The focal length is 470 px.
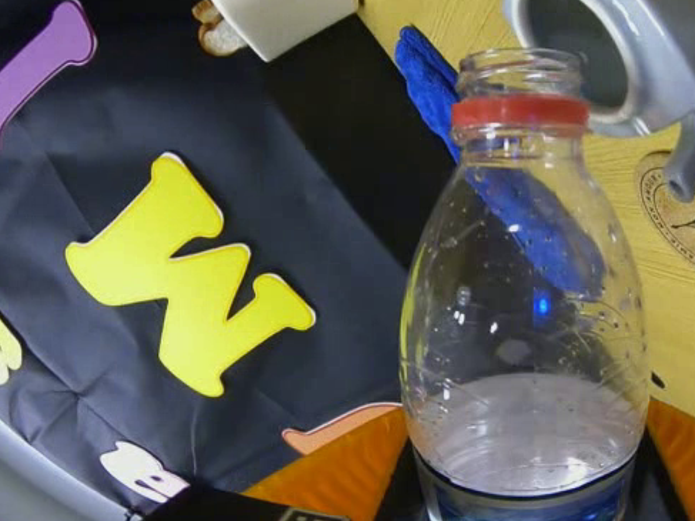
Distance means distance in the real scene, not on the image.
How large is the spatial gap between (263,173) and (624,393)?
604mm

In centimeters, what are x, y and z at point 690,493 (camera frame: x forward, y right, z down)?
(6.3, 6.1, 5.8)

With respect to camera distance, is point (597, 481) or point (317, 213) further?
point (317, 213)

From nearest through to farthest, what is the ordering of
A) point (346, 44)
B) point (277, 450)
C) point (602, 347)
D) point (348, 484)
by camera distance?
point (602, 347) → point (348, 484) → point (346, 44) → point (277, 450)

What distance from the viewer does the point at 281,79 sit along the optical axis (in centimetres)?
60.1

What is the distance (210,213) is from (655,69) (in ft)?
2.114

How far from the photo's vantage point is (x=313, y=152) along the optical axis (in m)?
0.615

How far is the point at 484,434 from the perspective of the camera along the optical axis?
8.1cm

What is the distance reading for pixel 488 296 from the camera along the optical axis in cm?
7.8

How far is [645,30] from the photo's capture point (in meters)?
0.058

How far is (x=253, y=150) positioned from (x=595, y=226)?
60.1cm

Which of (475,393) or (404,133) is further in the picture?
(404,133)

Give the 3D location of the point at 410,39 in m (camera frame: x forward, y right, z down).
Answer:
(0.406, 0.046, -0.247)

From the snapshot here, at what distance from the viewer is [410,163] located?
1.988 feet

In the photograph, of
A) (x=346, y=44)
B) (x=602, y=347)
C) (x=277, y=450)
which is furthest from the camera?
(x=277, y=450)

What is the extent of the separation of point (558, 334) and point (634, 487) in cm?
5.8

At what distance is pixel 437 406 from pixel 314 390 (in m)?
0.671

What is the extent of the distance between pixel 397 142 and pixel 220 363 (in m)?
0.481

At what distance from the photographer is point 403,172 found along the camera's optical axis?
0.609 meters

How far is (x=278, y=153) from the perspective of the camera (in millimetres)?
620

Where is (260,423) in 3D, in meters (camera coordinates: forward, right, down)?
(0.762, -0.177, 0.318)

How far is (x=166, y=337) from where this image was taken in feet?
2.361
